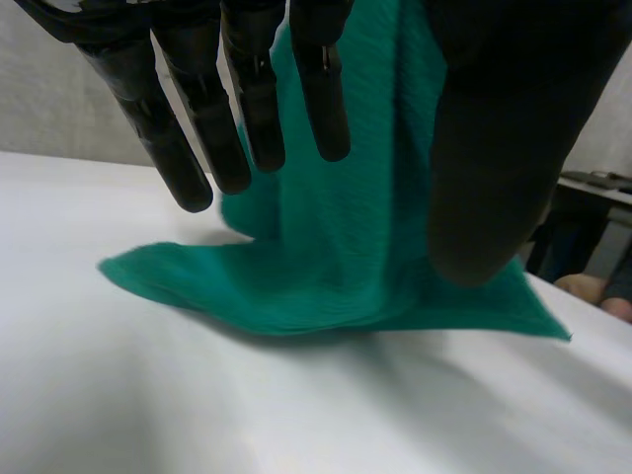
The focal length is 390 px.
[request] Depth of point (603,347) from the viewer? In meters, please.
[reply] 0.431
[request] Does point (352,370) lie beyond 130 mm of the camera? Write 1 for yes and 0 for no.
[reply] 1
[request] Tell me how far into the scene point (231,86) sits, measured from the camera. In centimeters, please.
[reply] 75.8
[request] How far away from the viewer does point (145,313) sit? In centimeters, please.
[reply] 30.7
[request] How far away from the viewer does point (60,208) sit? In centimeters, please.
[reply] 46.4
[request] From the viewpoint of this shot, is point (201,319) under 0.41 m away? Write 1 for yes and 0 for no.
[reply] 1
